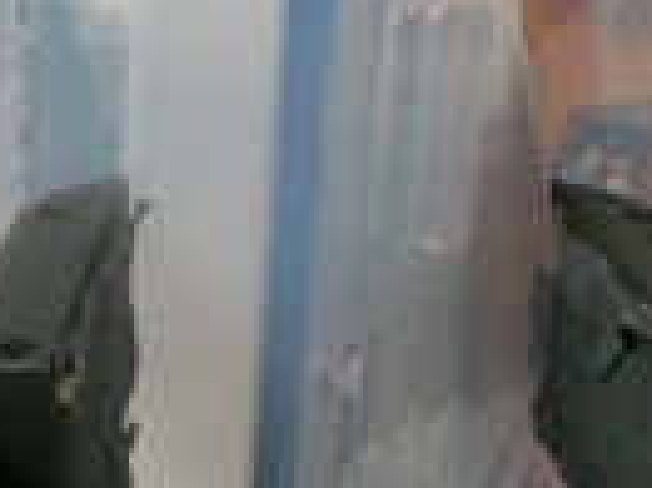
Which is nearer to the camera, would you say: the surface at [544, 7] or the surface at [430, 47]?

surface at [430, 47]

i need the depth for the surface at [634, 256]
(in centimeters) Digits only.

9.3

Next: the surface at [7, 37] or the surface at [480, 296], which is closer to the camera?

surface at [480, 296]

